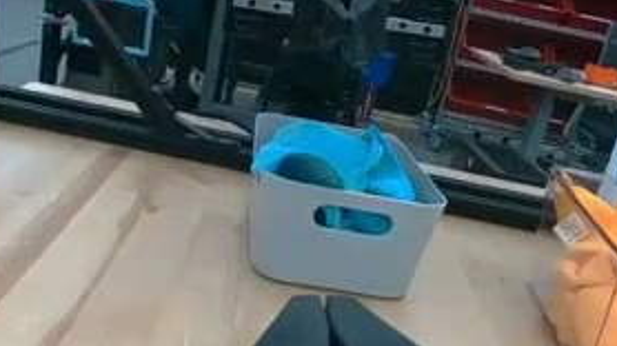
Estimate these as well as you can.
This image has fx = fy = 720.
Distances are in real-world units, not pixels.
The segment joining pixel <16, 145> and pixel <214, 5> has a length of 213.5 centimetres.
The 3D distance between pixel <211, 271> and pixel <34, 245> comes to 12.7 centimetres.
The direct distance between pixel <316, 145> and pixel <58, 293> works out to 22.9 centimetres.
Ranking pixel <214, 5> and pixel <560, 29> by depth, the farther comes out as pixel <560, 29>.
The range from the camera to pixel <211, 271> is 51.7 centimetres.
Pixel <16, 145> is at a depth of 67.5 centimetres.
